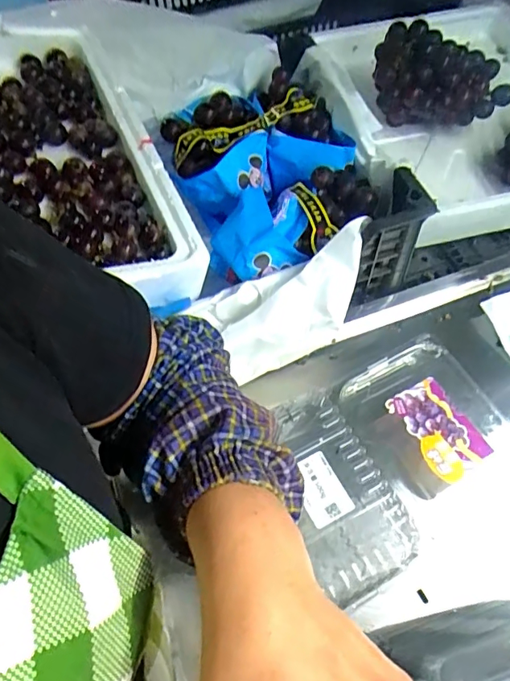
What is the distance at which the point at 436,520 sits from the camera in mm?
520

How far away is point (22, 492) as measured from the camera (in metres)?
0.222

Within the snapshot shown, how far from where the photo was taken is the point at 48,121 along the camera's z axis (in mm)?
555

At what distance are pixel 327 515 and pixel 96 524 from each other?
255 millimetres

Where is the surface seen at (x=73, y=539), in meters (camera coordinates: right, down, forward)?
(-0.088, 0.096, 0.239)

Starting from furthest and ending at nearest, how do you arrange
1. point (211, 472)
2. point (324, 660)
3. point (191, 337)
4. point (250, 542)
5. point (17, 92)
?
point (17, 92) > point (191, 337) > point (211, 472) > point (250, 542) > point (324, 660)

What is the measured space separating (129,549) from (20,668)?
2.80 inches

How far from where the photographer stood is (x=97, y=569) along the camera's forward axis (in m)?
0.245

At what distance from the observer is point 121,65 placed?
70.8 centimetres

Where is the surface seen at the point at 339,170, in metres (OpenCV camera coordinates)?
(0.103, -0.206, 0.597)

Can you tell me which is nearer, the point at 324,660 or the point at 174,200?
the point at 324,660

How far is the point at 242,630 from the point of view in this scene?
214mm

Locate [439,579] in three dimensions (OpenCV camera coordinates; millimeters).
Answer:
(186, 241, 497)

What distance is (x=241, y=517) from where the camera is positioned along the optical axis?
249mm

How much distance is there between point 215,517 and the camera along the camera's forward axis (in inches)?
9.81

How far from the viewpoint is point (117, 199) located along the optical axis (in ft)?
1.733

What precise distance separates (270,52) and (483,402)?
491mm

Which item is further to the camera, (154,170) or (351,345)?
(351,345)

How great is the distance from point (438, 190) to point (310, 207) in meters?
0.302

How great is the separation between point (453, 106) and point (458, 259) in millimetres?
209

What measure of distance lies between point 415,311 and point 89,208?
41.0 cm

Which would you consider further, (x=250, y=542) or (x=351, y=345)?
(x=351, y=345)

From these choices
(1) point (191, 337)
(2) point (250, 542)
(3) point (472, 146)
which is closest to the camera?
(2) point (250, 542)
